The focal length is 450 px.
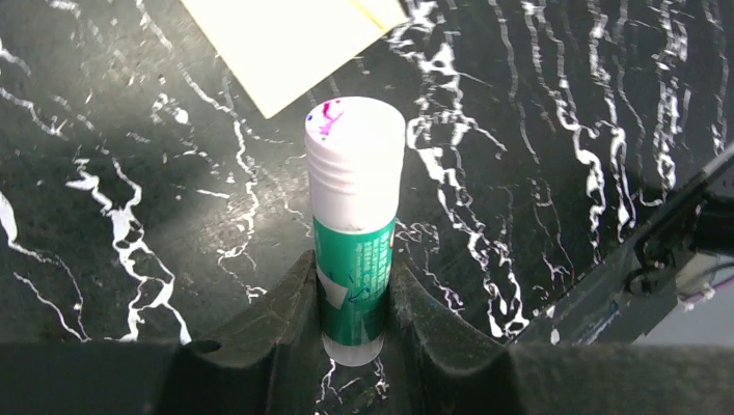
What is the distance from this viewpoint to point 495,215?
355 millimetres

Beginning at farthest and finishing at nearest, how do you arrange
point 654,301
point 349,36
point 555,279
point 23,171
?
point 654,301, point 555,279, point 349,36, point 23,171

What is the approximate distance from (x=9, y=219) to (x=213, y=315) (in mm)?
112

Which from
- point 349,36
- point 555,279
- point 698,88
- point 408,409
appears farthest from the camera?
point 698,88

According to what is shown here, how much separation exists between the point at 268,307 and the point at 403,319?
2.9cm

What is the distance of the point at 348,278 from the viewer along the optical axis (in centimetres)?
10.6

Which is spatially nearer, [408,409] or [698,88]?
[408,409]

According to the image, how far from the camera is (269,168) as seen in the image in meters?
0.262

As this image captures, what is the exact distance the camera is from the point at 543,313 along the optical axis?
40.5 centimetres

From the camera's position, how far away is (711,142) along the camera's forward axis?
490 millimetres

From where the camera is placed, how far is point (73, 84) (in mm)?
210

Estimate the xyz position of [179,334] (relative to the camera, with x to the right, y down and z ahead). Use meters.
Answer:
(-0.107, 0.073, 0.254)

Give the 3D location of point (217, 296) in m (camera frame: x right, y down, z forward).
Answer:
(-0.087, 0.052, 0.261)

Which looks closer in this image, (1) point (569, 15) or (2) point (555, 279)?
(1) point (569, 15)

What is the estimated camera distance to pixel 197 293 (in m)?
0.255

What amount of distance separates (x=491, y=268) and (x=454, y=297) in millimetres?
41

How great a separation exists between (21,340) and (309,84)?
203mm

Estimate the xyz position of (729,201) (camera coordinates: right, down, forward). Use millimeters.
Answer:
(375, -6, 463)

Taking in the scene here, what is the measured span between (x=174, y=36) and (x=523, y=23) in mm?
245

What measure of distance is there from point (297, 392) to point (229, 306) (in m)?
0.192

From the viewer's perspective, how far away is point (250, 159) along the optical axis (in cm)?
25.6

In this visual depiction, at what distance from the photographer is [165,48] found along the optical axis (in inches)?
8.87

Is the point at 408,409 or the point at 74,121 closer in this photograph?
the point at 408,409
